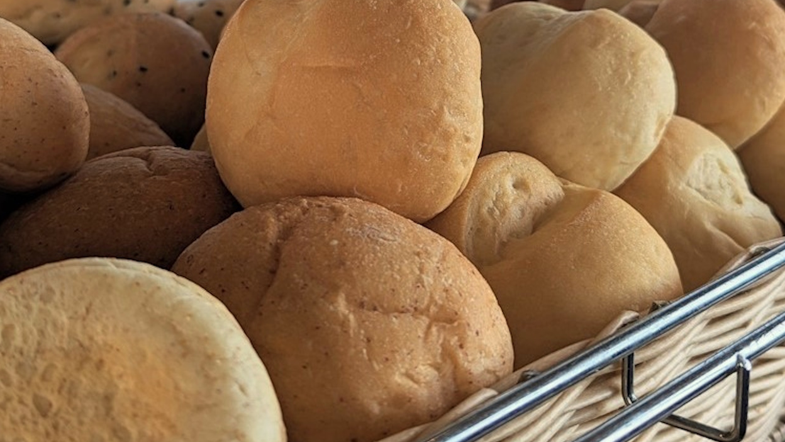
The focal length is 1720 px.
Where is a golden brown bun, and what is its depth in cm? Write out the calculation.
Location: (352, 319)
Endpoints: (201, 236), (480, 387)
Apparent span = √((480 − 201)² + (387 − 236)²) = 317 px
Actual span ≈ 8.7 cm
Depth = focal length × actual span ÷ apparent span = 1720 × 8.7 ÷ 317 = 47.2 cm
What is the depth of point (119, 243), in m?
0.532
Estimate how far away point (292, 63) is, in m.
0.515
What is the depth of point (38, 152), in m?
0.531
